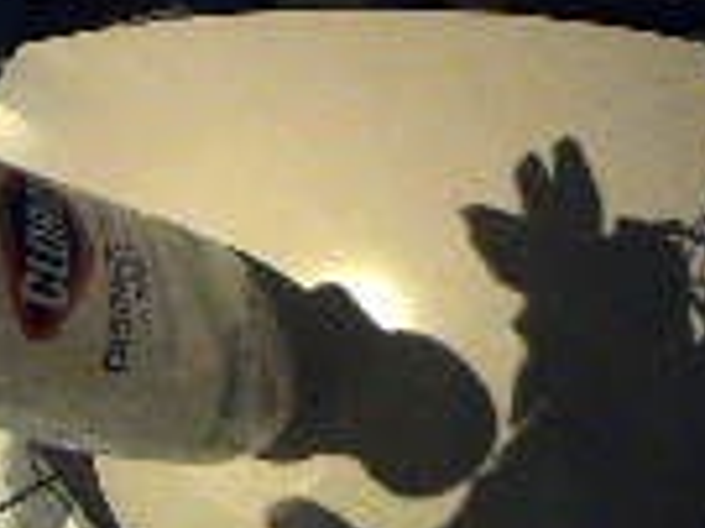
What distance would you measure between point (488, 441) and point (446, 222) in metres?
0.085

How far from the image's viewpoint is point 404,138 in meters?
0.174

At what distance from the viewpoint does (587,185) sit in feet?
0.469

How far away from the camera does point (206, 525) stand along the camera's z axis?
15.6 centimetres

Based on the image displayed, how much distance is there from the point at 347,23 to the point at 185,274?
0.177 meters

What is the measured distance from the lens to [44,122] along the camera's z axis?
30.3cm

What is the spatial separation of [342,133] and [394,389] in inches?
4.69

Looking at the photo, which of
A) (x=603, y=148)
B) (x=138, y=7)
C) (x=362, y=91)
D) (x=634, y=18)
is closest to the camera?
(x=603, y=148)

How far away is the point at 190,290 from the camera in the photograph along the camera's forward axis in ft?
0.365

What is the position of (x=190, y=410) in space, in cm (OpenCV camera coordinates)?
(-4.4, 4.2, 10.3)

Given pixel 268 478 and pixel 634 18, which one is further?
pixel 634 18

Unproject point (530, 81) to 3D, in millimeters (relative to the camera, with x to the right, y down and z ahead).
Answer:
(84, -81, 161)

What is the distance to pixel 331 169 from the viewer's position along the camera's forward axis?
182 millimetres

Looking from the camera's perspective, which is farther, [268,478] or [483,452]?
[268,478]

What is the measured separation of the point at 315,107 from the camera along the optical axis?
195 mm

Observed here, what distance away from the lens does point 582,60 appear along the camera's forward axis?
0.506ft

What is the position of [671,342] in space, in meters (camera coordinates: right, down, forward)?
(0.115, 0.033, 0.120)

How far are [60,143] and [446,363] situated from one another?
0.348m

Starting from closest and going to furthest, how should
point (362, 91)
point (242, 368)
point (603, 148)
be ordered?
point (242, 368) < point (603, 148) < point (362, 91)

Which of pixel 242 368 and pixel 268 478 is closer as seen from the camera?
pixel 242 368

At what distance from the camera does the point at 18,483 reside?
139mm

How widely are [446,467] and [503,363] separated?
0.141 ft

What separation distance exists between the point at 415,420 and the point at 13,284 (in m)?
0.132
